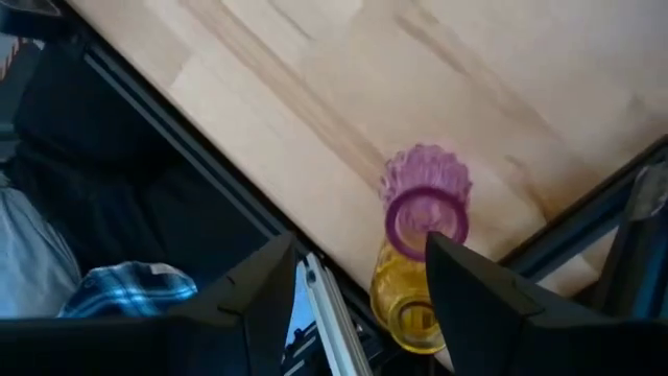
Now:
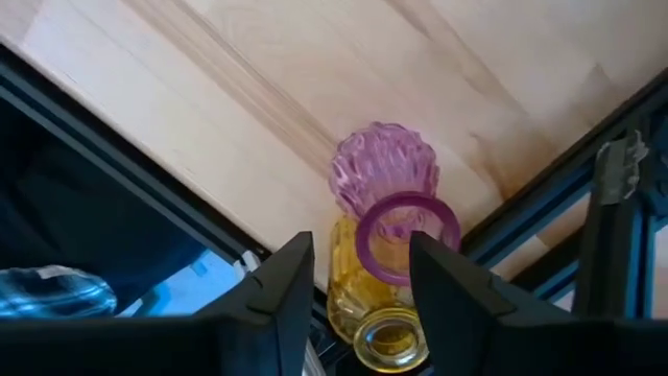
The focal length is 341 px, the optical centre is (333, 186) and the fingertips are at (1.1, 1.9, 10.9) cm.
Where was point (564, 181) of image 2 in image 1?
[604, 204]
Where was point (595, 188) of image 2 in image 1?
[628, 207]
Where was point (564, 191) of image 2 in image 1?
[604, 213]
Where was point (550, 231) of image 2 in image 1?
[595, 253]
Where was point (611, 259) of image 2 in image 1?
[631, 265]
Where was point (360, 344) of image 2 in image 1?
[396, 328]
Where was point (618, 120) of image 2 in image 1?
[660, 148]
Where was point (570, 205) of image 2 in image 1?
[612, 227]
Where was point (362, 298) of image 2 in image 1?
[397, 284]
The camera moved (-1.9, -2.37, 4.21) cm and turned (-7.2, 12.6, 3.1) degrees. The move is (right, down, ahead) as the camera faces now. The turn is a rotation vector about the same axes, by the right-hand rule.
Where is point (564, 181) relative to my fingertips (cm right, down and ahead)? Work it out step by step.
In image 1: (604, 204)
Lens distortion: small
Corrected for the turn = (604, 204) rotated by (7.2, -12.6, -3.1) degrees = (498, 150)
Disparity in x = 498 − 564 = -66 px
Pixels from centre = 498 − 333 = 165 px
Depth = (focal length × move right − pixels from centre × move ahead) ÷ disparity = (341 × (-1.9) − 165 × 4.21) ÷ (-66) = (-647.9 − 694.65) ÷ (-66) = -1342.55 ÷ (-66) = 20.3 cm
Right of the camera = (x − centre x) × depth ÷ focal length = (564 − 333) × 20.3 ÷ 341 = 13.8 cm
Down from the camera = (y − centre y) × depth ÷ focal length = (181 − 186) × 20.3 ÷ 341 = -0.3 cm
Offset = (right, down, depth) − fingertips = (13.8, -0.3, 20.3) − (1.1, 1.9, 10.9) = (12.7, -2.2, 9.4) cm
Between the fingers? no
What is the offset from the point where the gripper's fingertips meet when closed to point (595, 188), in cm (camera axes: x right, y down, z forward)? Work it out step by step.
In image 1: (628, 207)
Lens distortion: small
Corrected for the turn = (628, 207) rotated by (7.2, -12.6, -3.1) degrees = (516, 152)
Disparity in x = 516 − 595 = -79 px
Pixels from centre = 516 − 333 = 183 px
Depth = (focal length × move right − pixels from centre × move ahead) ÷ disparity = (341 × (-1.9) − 183 × 4.21) ÷ (-79) = (-647.9 − 770.43) ÷ (-79) = -1418.33 ÷ (-79) = 18.0 cm
Right of the camera ≈ 14.0 cm
Down from the camera ≈ 0.1 cm
Offset = (right, down, depth) − fingertips = (14.0, 0.1, 18.0) − (1.1, 1.9, 10.9) = (12.9, -1.8, 7.1) cm
Between the fingers? no
